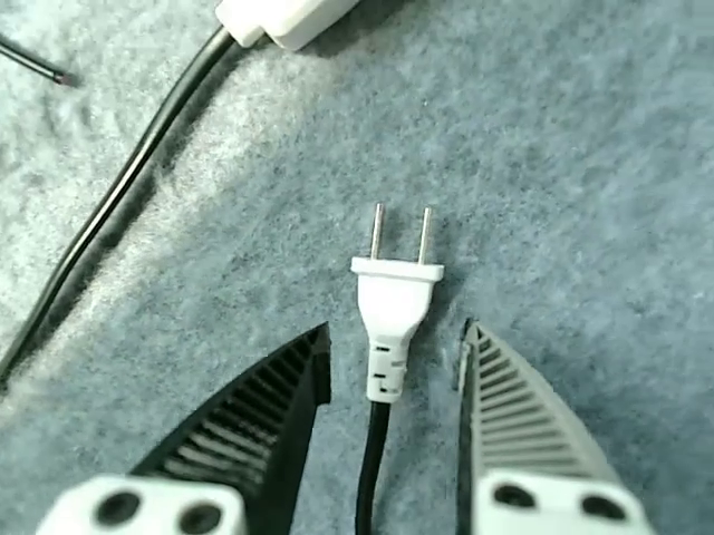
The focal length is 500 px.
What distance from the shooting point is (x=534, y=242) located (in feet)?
0.459

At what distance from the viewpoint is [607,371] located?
5.66 inches

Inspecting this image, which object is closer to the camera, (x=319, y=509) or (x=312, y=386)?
(x=312, y=386)

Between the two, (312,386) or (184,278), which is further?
(184,278)

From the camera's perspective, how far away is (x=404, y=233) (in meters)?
0.142

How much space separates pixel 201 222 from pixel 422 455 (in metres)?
0.095

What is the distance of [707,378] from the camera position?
0.466 feet

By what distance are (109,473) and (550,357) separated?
0.138 meters

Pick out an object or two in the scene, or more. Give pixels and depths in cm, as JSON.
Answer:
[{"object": "white two-prong plug", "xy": [395, 292], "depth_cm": 13.3}, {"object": "grey-blue carpet", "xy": [579, 145], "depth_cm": 13.6}, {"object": "white plastic outlet socket block", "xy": [286, 17], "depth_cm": 12.1}]

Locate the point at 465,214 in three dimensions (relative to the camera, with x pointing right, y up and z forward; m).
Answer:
(0.030, 0.015, 0.140)

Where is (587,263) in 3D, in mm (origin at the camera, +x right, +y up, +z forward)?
(64, 1, 140)

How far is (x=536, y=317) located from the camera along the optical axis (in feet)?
0.469

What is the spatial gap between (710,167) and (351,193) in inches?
3.81

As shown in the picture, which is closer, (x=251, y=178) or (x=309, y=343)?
(x=309, y=343)

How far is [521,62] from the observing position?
0.441ft

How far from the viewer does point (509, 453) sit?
3.46 inches

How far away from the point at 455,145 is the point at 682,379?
0.092 metres

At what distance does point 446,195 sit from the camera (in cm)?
14.0
